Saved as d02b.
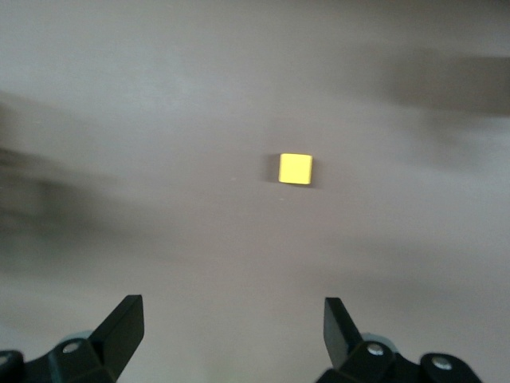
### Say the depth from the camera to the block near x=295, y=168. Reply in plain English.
Seen from the camera, the block near x=295, y=168 lies at a depth of 53.8 cm.

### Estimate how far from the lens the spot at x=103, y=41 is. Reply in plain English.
Looking through the camera, the spot at x=103, y=41 is about 57.7 cm away.

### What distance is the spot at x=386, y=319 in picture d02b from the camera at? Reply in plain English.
The estimated depth of the spot at x=386, y=319 in picture d02b from the camera is 60.2 cm.

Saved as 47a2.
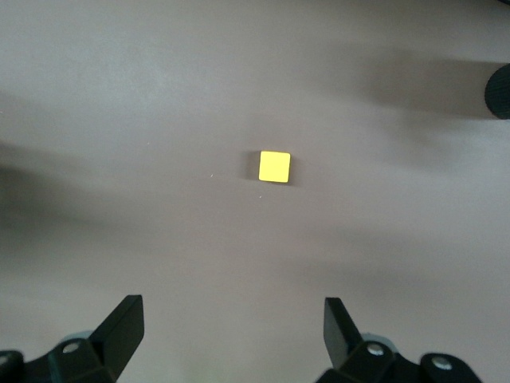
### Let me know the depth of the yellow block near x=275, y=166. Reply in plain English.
By my estimate, the yellow block near x=275, y=166 is 53.4 cm from the camera.

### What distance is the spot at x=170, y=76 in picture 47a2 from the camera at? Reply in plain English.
Along the camera's viewing axis, the spot at x=170, y=76 in picture 47a2 is 55.1 cm out.

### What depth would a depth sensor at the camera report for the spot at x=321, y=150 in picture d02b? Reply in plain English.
The image puts the spot at x=321, y=150 in picture d02b at a depth of 56.9 cm.

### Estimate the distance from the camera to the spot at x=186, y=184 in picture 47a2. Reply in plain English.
The distance between the camera and the spot at x=186, y=184 in picture 47a2 comes out to 58.3 cm.

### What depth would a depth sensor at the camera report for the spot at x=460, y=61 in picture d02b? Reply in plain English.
The image puts the spot at x=460, y=61 in picture d02b at a depth of 52.4 cm.

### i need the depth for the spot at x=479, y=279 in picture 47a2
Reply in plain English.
The spot at x=479, y=279 in picture 47a2 has a depth from the camera of 59.9 cm.

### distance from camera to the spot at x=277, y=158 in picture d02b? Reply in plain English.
The spot at x=277, y=158 in picture d02b sits 57.9 cm from the camera.

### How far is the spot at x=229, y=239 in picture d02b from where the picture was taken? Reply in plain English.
The spot at x=229, y=239 in picture d02b sits 61.0 cm from the camera.

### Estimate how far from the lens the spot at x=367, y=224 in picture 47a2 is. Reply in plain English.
The range from the camera to the spot at x=367, y=224 in picture 47a2 is 58.7 cm.

